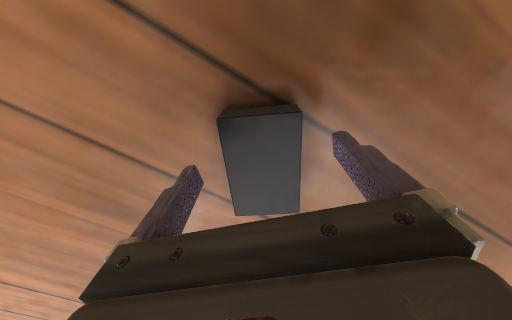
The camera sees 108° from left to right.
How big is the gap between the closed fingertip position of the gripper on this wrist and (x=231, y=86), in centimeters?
7.1

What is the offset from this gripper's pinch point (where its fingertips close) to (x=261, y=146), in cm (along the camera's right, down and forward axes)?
(-0.1, -1.1, 0.8)

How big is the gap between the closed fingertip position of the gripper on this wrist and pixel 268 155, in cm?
1.4

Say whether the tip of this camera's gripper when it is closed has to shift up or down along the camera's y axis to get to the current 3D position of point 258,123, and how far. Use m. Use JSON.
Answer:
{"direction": "up", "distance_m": 0.029}

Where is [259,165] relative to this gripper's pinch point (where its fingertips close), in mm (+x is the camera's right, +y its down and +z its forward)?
(-2, 5, 18)

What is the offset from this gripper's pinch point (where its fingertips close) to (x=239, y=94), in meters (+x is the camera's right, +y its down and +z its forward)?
(-0.020, -0.058, 0.014)

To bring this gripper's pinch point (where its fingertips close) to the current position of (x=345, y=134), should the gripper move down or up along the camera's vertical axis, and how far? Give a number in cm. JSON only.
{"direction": "up", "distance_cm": 1.8}

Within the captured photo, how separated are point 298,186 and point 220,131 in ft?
0.29

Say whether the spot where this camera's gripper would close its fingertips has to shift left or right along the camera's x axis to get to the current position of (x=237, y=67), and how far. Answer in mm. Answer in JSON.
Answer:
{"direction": "left", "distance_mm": 21}

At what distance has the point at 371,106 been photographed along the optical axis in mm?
169

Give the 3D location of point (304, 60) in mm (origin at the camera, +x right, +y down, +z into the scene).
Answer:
(40, -81, 152)

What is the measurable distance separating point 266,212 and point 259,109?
10.7 centimetres

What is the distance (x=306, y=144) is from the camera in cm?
18.9

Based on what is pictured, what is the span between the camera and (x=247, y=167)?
172 millimetres

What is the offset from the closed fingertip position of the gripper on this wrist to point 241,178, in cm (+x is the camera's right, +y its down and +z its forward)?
(-1.9, 1.8, 2.5)

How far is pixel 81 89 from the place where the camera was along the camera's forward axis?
0.550ft

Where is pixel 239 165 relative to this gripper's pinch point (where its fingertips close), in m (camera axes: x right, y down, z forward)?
(-0.021, 0.005, 0.018)

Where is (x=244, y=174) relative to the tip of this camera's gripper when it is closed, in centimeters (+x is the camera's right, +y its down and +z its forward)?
(-1.6, 1.4, 2.3)

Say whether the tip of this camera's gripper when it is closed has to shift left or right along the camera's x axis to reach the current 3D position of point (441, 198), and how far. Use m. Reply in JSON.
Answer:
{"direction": "right", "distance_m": 0.061}

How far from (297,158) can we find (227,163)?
6.3 cm
